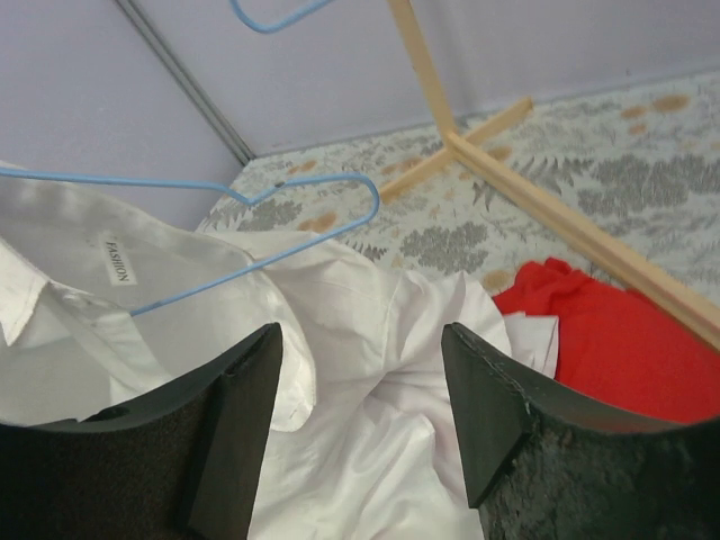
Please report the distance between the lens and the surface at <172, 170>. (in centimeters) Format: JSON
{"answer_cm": 96.3}
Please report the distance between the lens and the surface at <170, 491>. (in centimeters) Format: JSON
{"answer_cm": 6.7}
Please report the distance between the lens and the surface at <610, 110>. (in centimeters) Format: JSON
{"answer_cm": 59.8}
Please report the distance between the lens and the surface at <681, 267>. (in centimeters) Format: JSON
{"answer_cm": 40.9}
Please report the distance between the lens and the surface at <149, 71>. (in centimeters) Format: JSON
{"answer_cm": 91.1}
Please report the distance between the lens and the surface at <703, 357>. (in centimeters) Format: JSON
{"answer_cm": 33.1}
